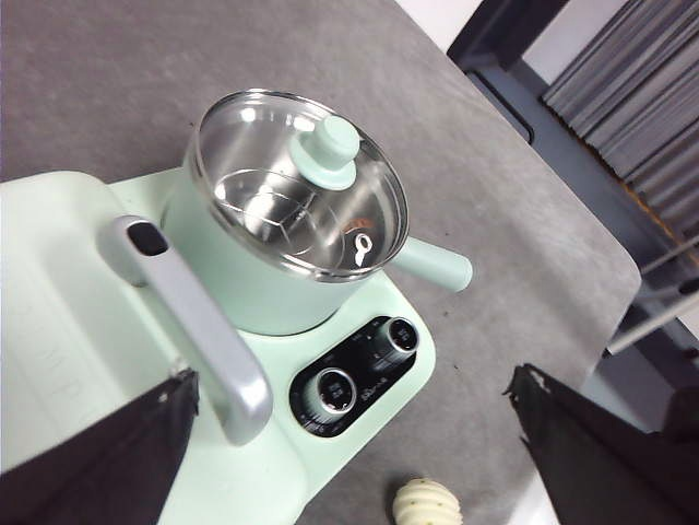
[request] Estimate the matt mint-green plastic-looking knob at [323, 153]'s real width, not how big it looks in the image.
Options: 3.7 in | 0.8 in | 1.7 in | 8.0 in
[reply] 1.7 in
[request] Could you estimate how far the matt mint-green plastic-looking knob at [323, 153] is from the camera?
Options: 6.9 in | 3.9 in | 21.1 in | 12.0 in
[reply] 12.0 in
